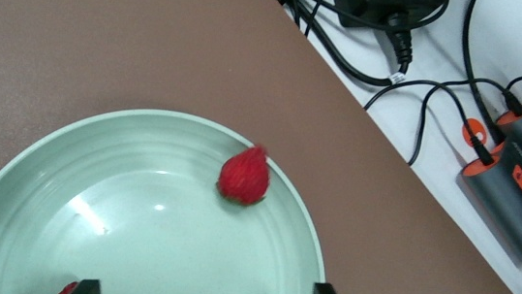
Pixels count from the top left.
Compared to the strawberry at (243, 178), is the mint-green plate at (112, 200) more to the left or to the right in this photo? left
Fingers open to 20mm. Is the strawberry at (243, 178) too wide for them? yes
